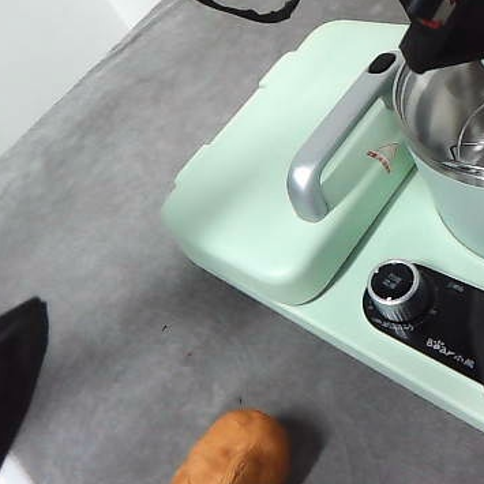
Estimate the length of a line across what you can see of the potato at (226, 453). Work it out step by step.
Real size ≈ 6.5 cm
Edge pixels: (188, 453), (291, 453)
Size in pixels = 291 - 188 = 103 px
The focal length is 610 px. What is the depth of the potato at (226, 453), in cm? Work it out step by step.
Distance from the camera = focal length · real size / size in pixels = 610 · 6.5 / 103 = 38.5 cm
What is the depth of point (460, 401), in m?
0.331
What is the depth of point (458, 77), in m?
0.388
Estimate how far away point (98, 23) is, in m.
1.698
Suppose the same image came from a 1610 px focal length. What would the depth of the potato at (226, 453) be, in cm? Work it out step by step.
Distance from the camera = focal length · real size / size in pixels = 1610 · 6.5 / 103 = 101.6 cm
